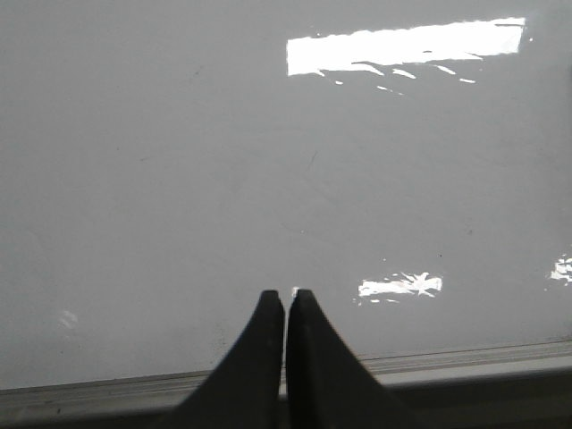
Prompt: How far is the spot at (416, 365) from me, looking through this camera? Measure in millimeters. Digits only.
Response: 258

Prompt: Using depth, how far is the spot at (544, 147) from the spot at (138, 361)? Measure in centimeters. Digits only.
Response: 29.4

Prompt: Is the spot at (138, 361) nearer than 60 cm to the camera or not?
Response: yep

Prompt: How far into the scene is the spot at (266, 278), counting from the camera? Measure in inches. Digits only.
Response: 10.6

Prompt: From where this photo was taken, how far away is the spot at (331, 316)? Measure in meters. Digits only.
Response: 0.265

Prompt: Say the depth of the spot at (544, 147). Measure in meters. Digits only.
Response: 0.302

